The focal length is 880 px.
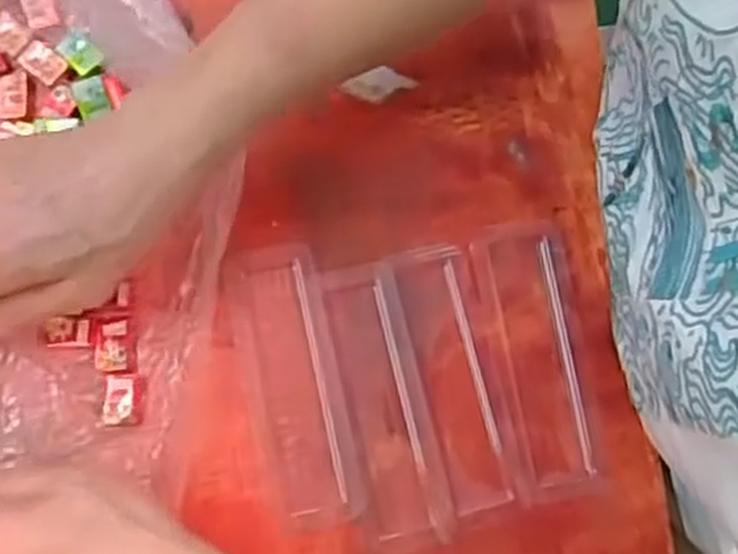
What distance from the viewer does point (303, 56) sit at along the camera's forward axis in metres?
0.379

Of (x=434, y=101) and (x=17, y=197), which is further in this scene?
(x=434, y=101)

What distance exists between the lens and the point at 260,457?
446 mm

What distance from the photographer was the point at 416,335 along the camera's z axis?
17.90 inches

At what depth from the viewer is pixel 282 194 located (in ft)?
1.513

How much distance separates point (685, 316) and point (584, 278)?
0.129m

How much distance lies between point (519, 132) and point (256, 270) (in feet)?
0.526

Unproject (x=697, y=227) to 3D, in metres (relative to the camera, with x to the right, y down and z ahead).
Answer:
(0.130, -0.020, 0.344)

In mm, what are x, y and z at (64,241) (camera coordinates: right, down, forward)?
(-127, -15, 369)

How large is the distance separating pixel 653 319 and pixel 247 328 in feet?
0.673

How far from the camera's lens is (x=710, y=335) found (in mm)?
315

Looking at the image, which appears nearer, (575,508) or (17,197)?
(17,197)

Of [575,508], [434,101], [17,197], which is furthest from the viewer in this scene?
[434,101]

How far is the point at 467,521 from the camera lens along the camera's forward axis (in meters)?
0.431

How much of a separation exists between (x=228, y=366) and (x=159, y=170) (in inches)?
4.79

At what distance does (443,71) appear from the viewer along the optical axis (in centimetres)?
48.3

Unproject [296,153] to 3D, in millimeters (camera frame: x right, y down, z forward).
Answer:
(-38, -66, 464)

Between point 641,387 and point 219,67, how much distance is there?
23.8 cm

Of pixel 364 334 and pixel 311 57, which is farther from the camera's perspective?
pixel 364 334

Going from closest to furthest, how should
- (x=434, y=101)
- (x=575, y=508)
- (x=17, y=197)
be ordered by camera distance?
(x=17, y=197)
(x=575, y=508)
(x=434, y=101)

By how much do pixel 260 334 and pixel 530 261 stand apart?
0.146 metres

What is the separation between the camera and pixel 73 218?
1.215ft

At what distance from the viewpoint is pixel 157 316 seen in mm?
457
